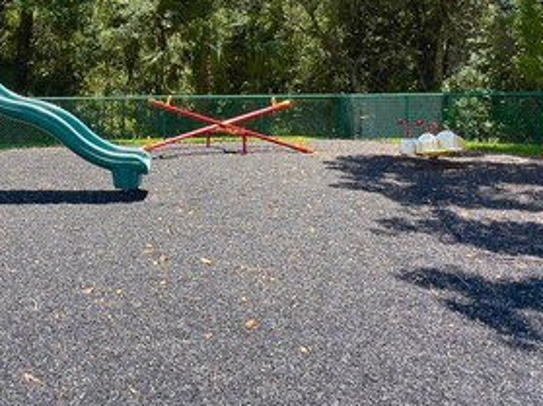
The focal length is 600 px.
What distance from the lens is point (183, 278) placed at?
182 inches

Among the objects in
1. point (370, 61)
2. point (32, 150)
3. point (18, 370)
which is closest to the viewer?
point (18, 370)

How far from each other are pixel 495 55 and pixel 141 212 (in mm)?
16930

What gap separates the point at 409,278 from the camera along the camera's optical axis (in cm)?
503

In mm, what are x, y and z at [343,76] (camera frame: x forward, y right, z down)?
(23099, 2644, -4866)

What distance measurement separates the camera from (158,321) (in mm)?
3785

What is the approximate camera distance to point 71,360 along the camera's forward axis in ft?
10.5

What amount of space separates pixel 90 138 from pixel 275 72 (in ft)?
52.3

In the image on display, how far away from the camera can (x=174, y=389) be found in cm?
301

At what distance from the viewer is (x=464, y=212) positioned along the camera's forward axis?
7.76 metres

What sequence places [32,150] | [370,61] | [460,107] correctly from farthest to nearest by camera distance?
[370,61], [460,107], [32,150]

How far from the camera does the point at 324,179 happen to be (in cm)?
984

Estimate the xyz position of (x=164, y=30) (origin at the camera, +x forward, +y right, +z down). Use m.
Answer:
(20.10, -3.74, -6.08)

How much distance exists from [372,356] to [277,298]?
3.04ft

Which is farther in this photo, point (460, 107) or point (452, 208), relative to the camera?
point (460, 107)

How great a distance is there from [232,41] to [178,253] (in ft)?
58.2

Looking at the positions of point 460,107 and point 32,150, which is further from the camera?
point 460,107

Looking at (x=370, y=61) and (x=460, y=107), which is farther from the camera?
(x=370, y=61)

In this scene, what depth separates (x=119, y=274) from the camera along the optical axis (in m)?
4.61

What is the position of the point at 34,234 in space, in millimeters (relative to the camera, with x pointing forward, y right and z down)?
(5670, -2331, 319)

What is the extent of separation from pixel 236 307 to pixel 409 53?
20.2 metres

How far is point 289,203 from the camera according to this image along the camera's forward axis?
7.73m

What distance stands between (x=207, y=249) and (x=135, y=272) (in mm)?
916
